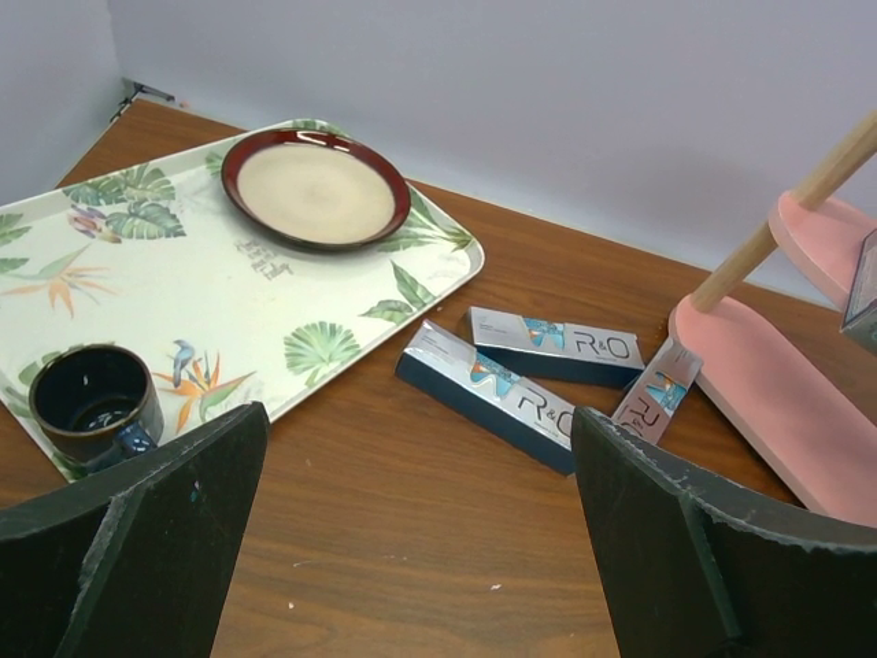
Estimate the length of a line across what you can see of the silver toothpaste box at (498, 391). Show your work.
True span ~ 5.6 cm
Edge pixels: (480, 424), (511, 371)
Span in pixels = sqrt((511 - 480)**2 + (424 - 371)**2) = 61 px
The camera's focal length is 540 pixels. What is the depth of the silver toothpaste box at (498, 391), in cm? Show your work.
Distance = focal length * true span / span in pixels = 540 * 5.6 / 61 = 49.6 cm
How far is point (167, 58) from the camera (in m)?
0.632
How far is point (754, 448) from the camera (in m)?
0.579
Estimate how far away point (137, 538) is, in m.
0.085
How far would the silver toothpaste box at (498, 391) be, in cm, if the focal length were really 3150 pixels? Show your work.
Distance = focal length * true span / span in pixels = 3150 * 5.6 / 61 = 289.2 cm
